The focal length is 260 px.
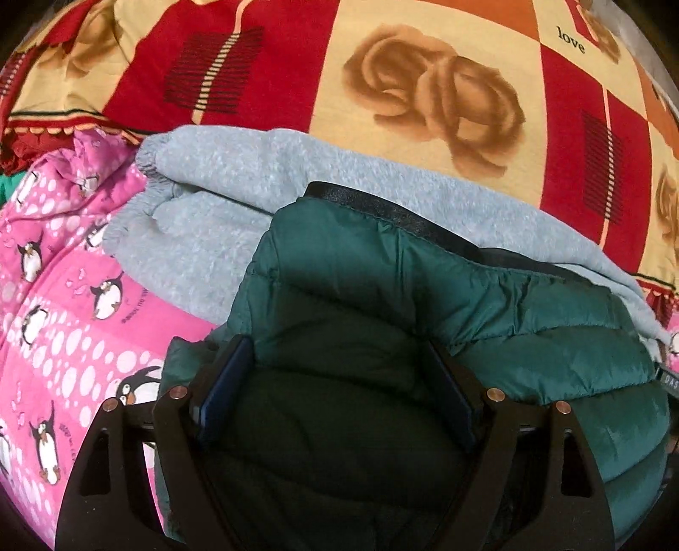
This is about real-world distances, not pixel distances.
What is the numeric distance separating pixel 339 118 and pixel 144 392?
0.28 meters

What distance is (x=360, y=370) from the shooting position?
10.0 centimetres

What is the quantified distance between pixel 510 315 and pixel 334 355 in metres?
0.10

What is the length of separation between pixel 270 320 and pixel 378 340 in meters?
0.05

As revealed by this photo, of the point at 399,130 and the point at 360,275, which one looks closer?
the point at 360,275

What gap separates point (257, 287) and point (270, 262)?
13 mm

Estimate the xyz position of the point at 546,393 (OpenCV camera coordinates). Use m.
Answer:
(0.116, 0.064, 0.098)

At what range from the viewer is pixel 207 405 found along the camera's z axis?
6.4 centimetres

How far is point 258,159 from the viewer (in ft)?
0.61

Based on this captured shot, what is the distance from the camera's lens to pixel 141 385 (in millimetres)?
103

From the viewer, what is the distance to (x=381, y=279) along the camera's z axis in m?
0.12

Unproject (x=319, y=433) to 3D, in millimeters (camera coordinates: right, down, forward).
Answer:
(-6, 52, 76)

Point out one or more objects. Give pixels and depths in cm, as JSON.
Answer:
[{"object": "grey sweatshirt", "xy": [221, 212], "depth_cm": 18.3}, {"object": "dark green puffer jacket", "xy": [382, 297], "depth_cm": 11.9}]

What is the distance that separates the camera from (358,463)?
2.61 inches

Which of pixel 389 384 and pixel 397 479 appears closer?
pixel 397 479

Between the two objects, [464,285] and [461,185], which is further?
[461,185]

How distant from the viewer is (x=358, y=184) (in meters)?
0.20

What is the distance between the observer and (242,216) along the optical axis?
0.604 ft
